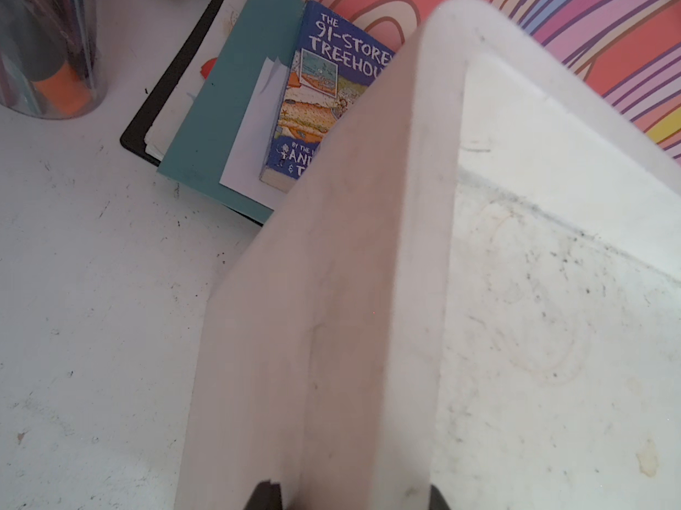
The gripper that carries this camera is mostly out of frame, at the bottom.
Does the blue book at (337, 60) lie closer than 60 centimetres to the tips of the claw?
yes

